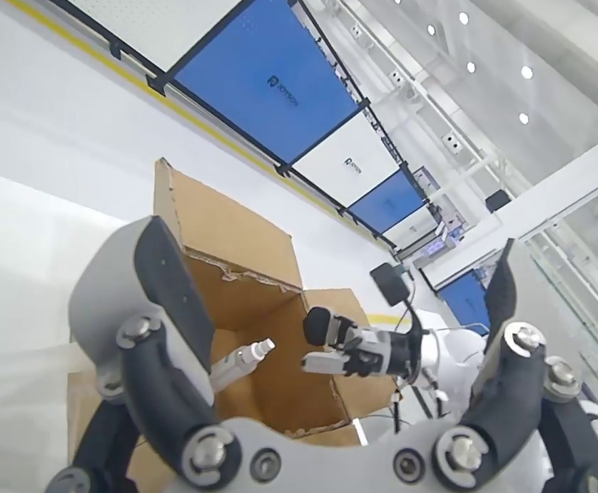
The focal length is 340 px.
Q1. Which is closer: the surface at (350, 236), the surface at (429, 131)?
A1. The surface at (350, 236).

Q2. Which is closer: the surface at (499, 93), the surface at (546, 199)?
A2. The surface at (546, 199).

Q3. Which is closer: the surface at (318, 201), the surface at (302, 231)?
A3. The surface at (302, 231).

